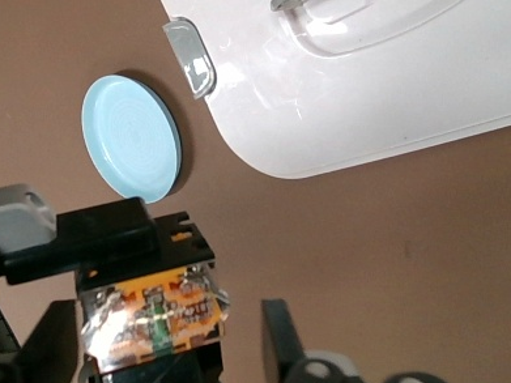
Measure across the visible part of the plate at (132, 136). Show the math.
Real size ≈ 18.4 cm
Edges: (102, 79), (162, 198)
Size in pixels = √((162 − 102)² + (198 − 79)²) = 133 px
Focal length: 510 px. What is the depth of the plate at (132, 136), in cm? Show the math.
Distance from the camera = focal length × real size ÷ size in pixels = 510 × 18.4 ÷ 133 = 70.6 cm
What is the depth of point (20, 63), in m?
0.83
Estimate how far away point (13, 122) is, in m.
0.91
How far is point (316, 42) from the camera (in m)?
0.34
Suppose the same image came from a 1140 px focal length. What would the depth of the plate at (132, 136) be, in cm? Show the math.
Distance from the camera = focal length × real size ÷ size in pixels = 1140 × 18.4 ÷ 133 = 157.7 cm
